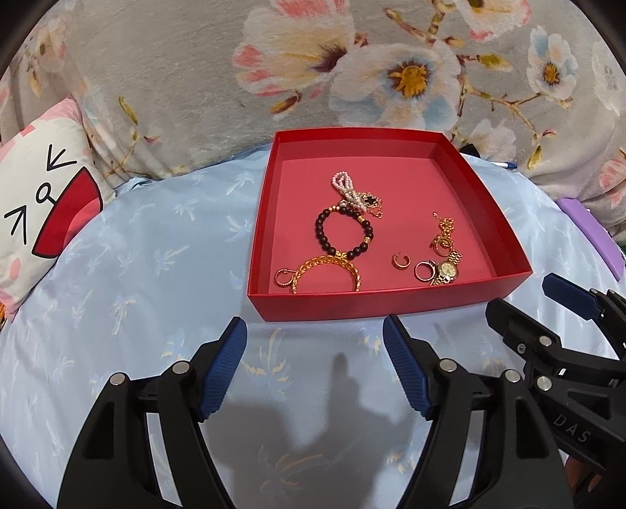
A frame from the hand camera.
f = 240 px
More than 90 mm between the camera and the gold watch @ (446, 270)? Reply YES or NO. YES
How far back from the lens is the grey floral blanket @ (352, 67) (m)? roughly 0.268 m
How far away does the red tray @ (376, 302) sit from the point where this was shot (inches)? roughly 6.2 in
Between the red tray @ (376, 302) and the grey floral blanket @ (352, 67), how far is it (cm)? roughly 32.3 cm
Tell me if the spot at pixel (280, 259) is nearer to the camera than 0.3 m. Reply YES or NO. YES
